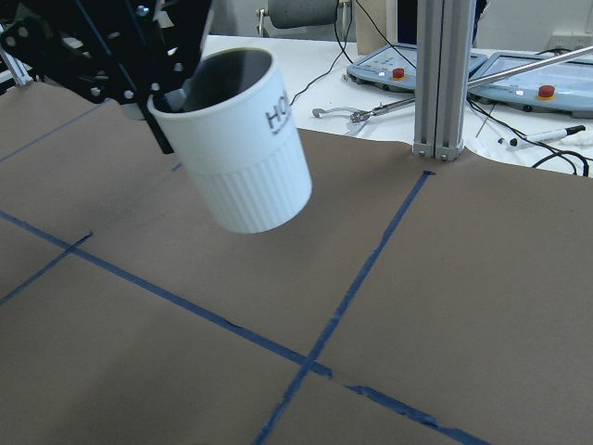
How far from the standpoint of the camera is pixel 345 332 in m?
0.437

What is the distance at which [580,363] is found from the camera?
0.376 meters

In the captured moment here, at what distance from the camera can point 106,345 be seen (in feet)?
1.543

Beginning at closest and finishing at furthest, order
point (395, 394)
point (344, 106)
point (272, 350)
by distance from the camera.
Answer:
point (395, 394) < point (272, 350) < point (344, 106)

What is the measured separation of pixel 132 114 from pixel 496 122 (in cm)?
78.3

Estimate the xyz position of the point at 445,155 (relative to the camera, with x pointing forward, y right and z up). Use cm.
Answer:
(62.2, 21.4, 9.5)

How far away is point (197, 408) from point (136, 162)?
51.3 cm

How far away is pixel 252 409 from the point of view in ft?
1.278

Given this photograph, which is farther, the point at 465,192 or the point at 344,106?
the point at 344,106

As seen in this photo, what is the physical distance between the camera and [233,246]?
0.564 m

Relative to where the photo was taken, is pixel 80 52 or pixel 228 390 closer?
pixel 80 52

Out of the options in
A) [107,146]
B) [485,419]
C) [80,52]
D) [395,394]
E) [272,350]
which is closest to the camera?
[80,52]

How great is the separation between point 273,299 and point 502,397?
0.794ft

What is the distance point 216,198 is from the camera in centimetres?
32.2

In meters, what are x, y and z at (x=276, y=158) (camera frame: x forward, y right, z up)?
(0.308, -0.015, 0.045)

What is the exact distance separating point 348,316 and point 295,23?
7.740ft

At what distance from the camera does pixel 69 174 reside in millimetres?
784

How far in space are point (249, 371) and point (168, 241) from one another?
9.77 inches

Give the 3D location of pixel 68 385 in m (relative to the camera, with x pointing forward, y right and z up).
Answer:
(0.437, -0.235, -0.168)

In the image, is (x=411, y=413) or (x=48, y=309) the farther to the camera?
(x=48, y=309)

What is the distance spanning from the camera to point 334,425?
0.367 m

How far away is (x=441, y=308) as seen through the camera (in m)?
0.443

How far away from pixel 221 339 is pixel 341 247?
0.593 ft
